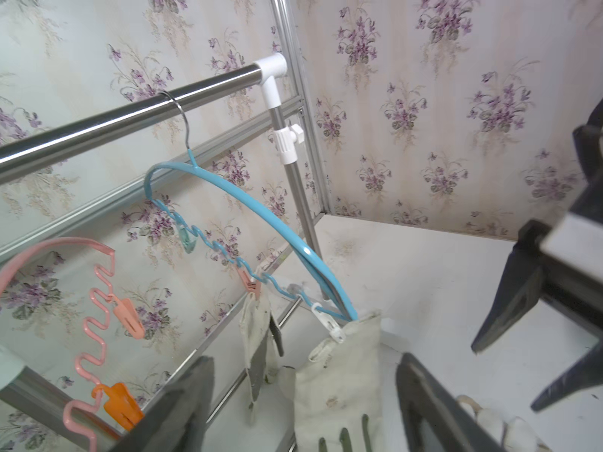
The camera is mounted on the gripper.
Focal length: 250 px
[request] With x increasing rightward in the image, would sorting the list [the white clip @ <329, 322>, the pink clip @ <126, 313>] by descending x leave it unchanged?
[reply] yes
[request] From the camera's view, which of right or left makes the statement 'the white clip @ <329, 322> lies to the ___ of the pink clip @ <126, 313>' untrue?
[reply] left
